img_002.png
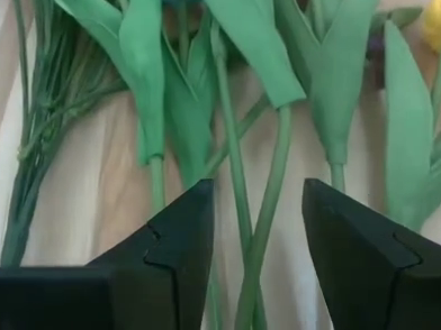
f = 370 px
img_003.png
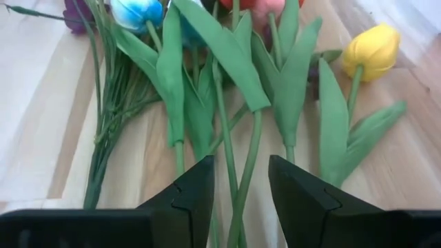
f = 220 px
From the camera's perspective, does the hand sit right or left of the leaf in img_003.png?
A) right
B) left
B)
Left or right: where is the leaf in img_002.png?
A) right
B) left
A)
